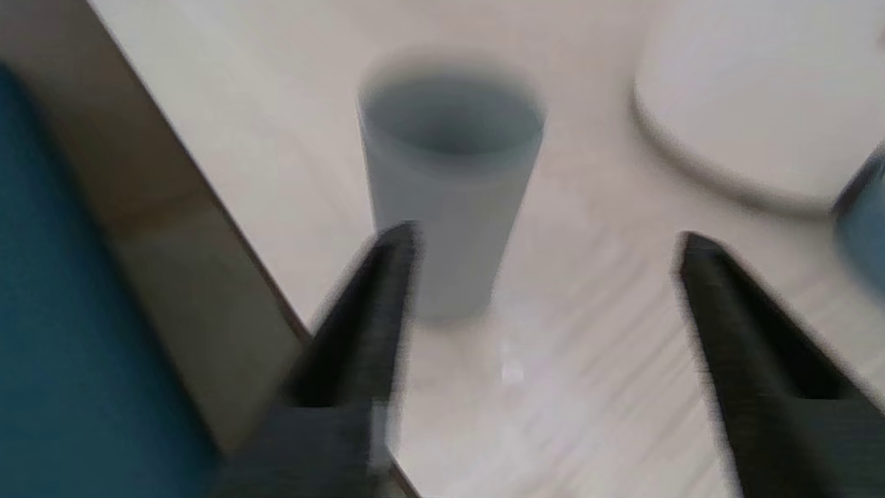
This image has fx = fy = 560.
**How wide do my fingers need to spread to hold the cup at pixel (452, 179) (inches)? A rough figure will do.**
approx. 3 in

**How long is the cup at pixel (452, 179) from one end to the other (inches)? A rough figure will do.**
approx. 5 in

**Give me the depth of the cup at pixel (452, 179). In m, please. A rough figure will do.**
approx. 0.20 m

